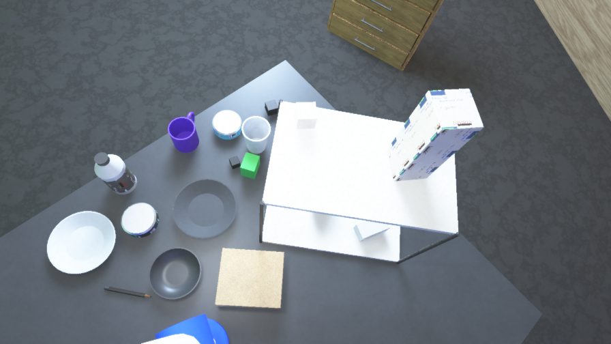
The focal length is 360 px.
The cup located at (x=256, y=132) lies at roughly 105.6 centimeters from the camera.
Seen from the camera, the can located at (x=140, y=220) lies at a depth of 91.4 centimeters.
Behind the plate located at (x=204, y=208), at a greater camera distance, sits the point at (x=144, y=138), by 107.4 centimeters.
